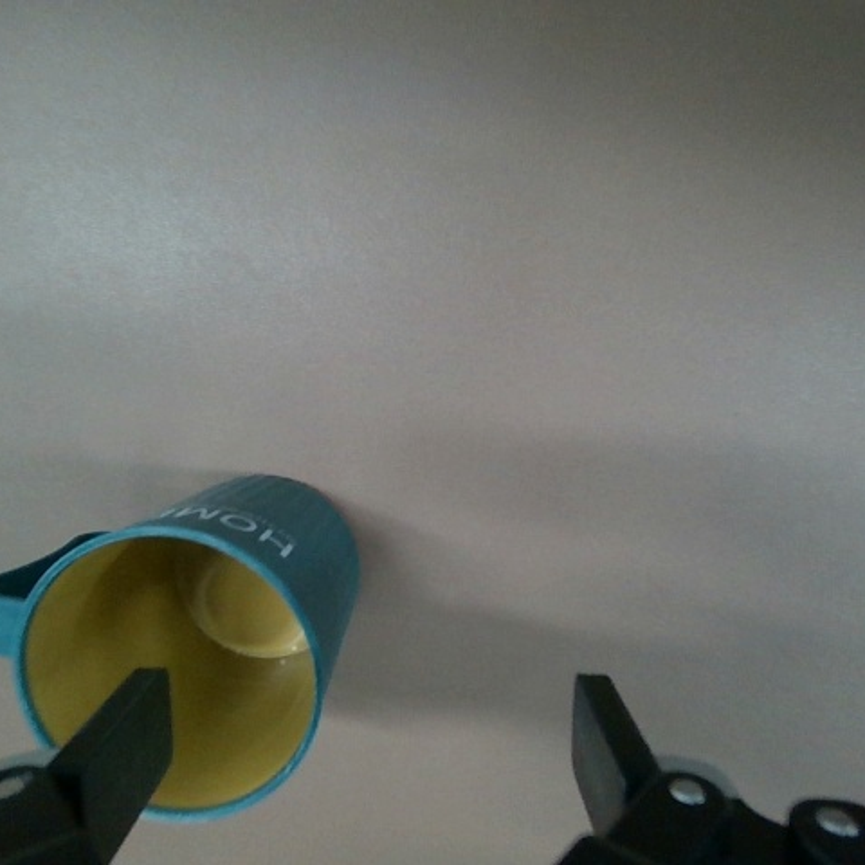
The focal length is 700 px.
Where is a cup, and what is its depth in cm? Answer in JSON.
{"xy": [226, 590], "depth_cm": 27.7}
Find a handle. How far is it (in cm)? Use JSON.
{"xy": [0, 599], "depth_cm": 19.7}
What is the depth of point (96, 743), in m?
0.119
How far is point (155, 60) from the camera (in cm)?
25.5
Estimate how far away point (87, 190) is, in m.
0.262
